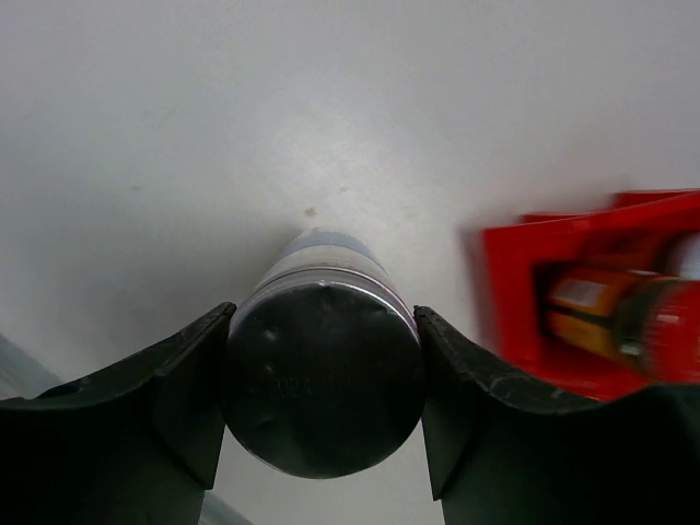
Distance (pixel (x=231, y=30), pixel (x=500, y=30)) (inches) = 8
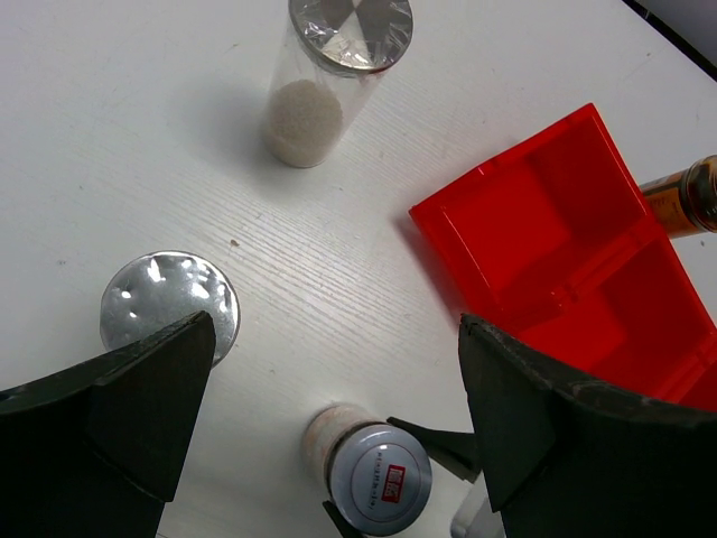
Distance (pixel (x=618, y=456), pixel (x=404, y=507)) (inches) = 9
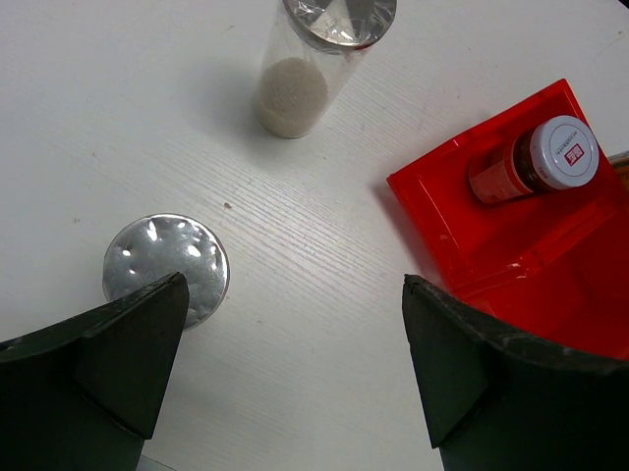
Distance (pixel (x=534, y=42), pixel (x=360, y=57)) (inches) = 13
